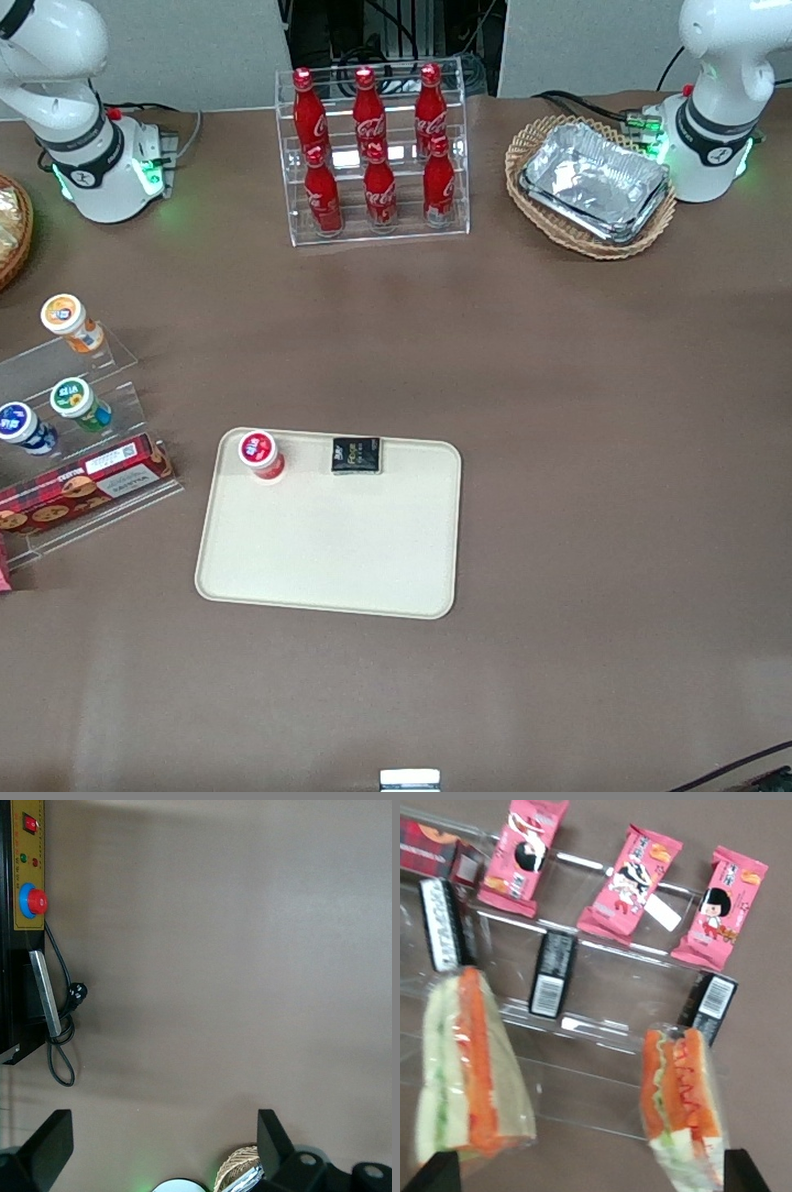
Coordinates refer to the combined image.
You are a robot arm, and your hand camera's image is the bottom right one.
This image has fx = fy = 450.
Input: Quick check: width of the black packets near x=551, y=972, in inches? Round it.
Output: 1 inch.
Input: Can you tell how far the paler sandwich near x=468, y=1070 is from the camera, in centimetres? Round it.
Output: 30 centimetres.
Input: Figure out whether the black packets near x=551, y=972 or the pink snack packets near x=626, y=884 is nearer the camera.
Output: The black packets.
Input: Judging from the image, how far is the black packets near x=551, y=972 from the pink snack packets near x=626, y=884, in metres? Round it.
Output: 0.13 metres.
